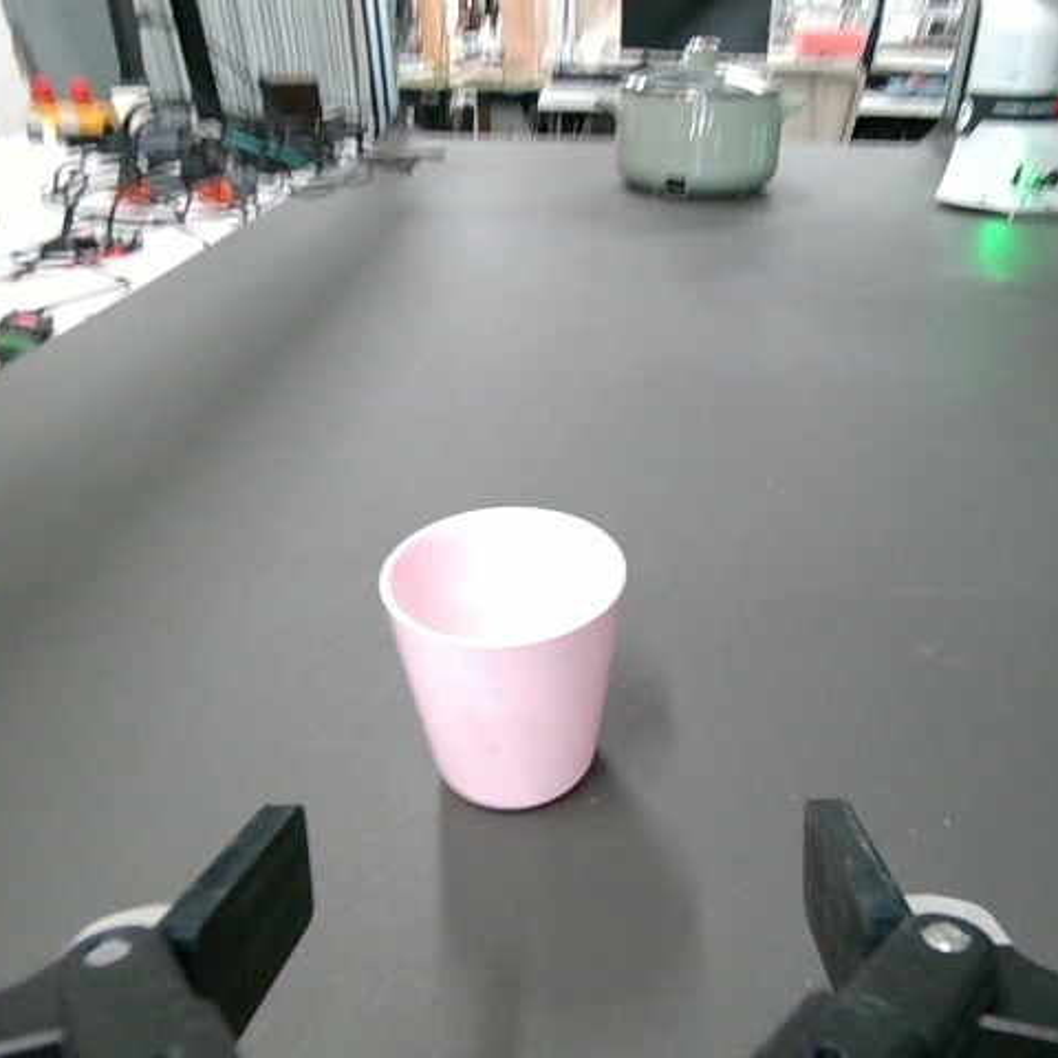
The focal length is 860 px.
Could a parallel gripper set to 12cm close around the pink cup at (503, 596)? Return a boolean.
true

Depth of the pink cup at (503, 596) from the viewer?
about 30.6cm

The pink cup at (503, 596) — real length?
about 10.1cm

